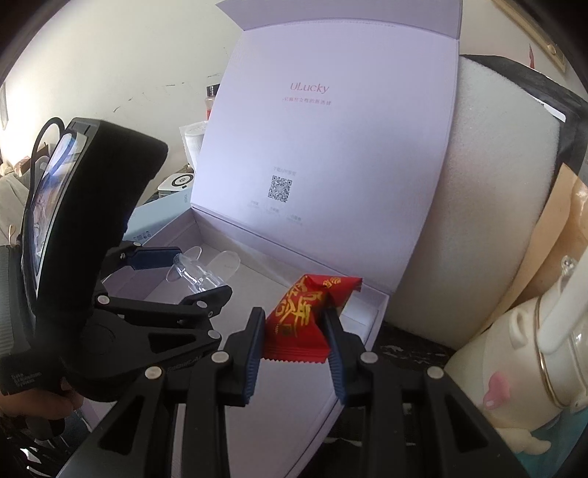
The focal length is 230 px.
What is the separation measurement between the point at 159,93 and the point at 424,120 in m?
0.50

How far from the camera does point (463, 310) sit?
0.15m

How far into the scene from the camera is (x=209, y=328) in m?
0.12

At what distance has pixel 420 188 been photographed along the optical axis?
128mm

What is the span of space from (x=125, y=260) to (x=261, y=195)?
124 mm

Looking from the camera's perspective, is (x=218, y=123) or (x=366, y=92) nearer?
(x=366, y=92)

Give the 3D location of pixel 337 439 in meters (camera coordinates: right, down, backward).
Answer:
(0.035, 0.145, -0.130)

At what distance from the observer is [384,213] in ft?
0.47

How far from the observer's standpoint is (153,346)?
3.22 inches

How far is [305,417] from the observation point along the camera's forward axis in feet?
0.47

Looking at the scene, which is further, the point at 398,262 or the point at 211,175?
the point at 211,175

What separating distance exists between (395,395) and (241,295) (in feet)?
0.61

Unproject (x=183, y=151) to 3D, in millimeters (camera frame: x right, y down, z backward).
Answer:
(-246, -233, -431)

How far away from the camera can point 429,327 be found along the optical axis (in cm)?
17.4

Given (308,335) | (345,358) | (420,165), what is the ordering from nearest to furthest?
1. (345,358)
2. (308,335)
3. (420,165)

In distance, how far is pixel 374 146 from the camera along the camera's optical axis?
0.445 feet

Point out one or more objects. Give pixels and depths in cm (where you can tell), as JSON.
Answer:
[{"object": "white foam block", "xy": [488, 205]}, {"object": "pale lilac box", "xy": [371, 327]}, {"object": "cream cartoon bottle", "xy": [532, 349]}, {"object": "red snack packet", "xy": [301, 324], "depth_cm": 10.3}]

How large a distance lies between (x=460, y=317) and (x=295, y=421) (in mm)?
164
